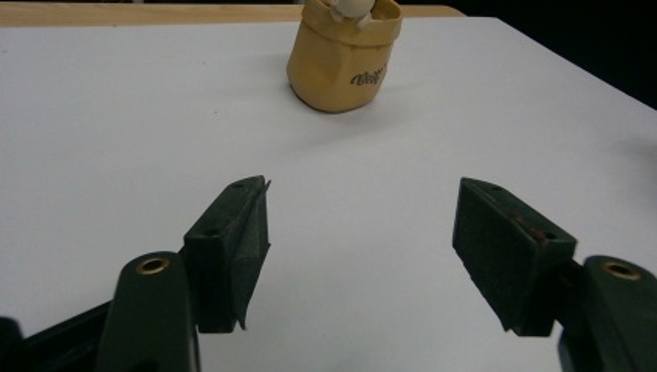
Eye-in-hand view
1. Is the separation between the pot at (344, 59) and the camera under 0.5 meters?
yes
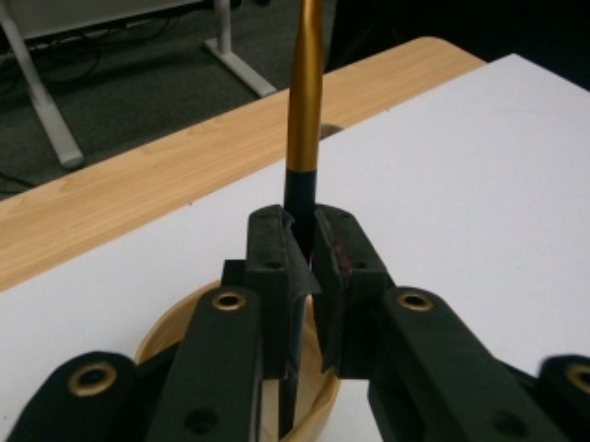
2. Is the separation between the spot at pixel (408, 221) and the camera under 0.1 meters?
no
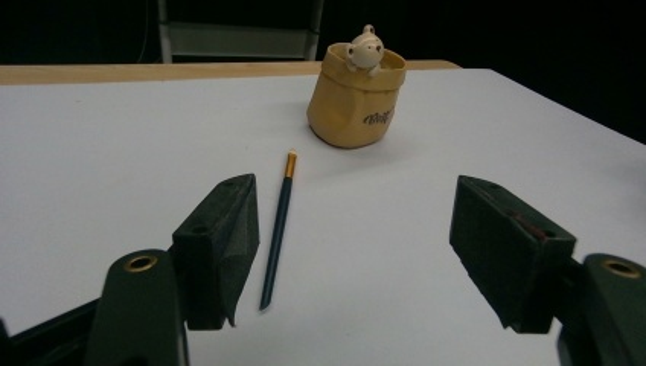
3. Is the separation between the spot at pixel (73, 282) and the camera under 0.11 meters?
no
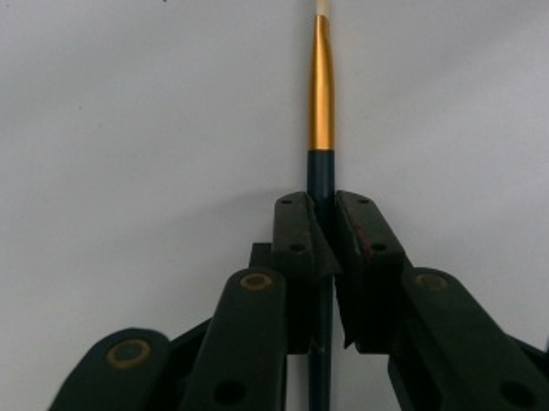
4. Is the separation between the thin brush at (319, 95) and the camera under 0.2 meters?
yes
